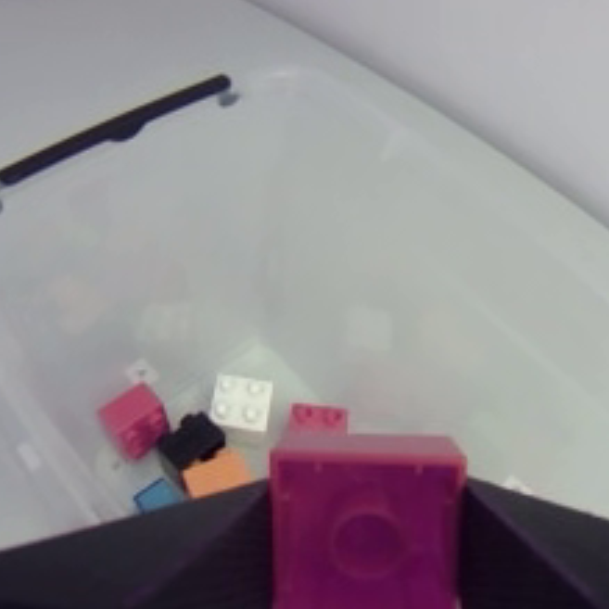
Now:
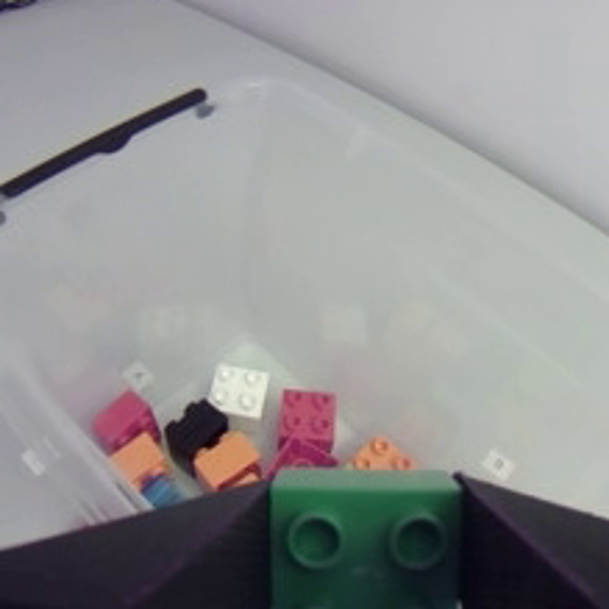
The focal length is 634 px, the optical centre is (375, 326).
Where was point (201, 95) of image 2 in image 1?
[224, 83]
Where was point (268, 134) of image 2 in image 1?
[294, 128]
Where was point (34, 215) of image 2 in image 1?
[34, 204]
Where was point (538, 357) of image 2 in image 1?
[572, 391]
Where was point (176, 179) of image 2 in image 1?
[192, 171]
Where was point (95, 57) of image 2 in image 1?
[119, 33]
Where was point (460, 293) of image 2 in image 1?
[493, 315]
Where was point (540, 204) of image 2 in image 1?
[572, 215]
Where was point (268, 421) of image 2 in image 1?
[272, 436]
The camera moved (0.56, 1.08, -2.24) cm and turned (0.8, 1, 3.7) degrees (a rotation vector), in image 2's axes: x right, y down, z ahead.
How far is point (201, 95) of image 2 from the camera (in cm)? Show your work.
Match in image 1: (224, 83)
Lens distortion: too large to triangulate
Depth ≈ 26.8 cm
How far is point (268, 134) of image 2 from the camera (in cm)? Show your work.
Match in image 1: (294, 128)
Lens distortion: too large to triangulate
Depth ≈ 30.3 cm
